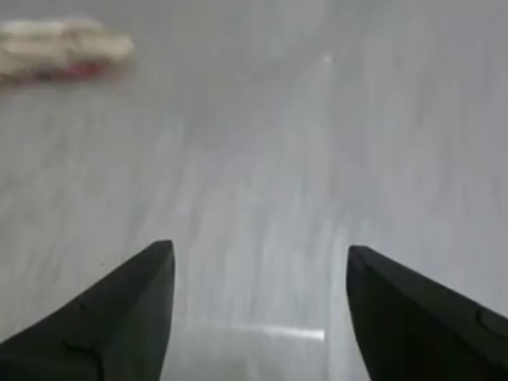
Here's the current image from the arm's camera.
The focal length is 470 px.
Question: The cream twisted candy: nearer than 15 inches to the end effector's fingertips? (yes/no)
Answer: Yes.

